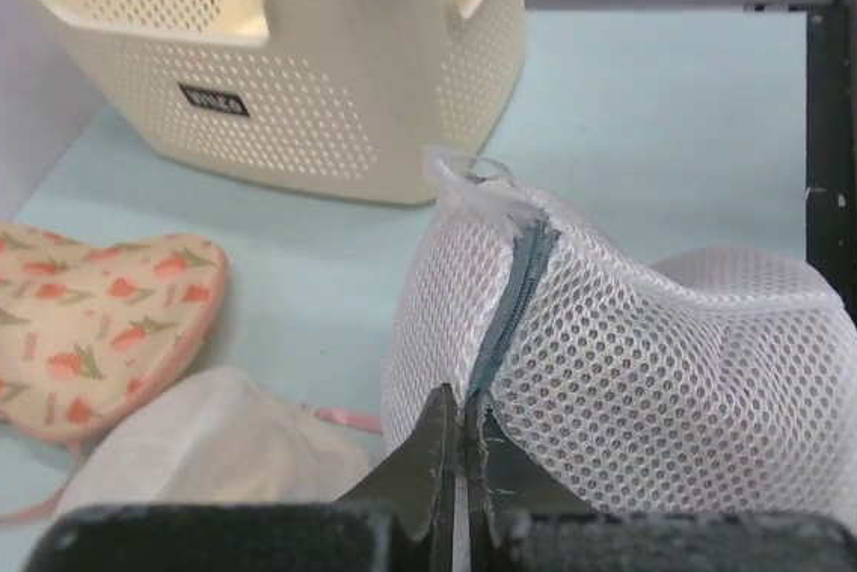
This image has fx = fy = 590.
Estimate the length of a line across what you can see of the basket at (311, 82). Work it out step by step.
True span ~ 34.7 cm
Edges: (98, 86), (512, 86)
Apparent span = 512 - 98 = 414 px
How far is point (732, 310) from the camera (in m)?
0.17
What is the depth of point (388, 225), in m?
0.48
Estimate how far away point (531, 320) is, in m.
0.15
